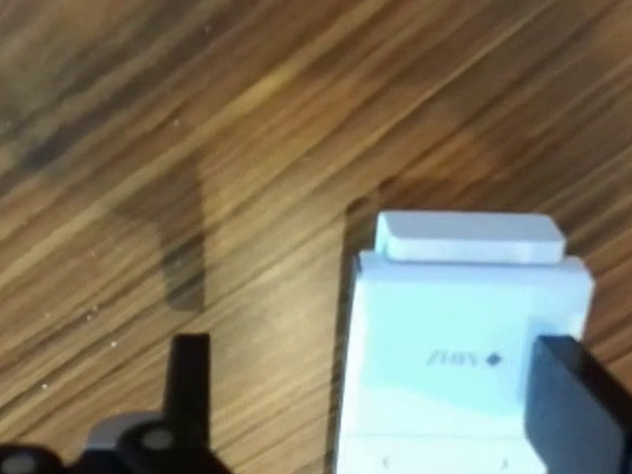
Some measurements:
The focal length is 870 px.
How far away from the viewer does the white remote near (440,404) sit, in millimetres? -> 176 mm.
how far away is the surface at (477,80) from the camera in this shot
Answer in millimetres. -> 167 mm.
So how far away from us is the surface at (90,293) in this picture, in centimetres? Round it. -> 18 cm.
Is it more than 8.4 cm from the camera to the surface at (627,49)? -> Yes.
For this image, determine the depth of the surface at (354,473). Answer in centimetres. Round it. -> 19 cm.
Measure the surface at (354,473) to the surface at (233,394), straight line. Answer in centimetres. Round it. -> 3 cm.
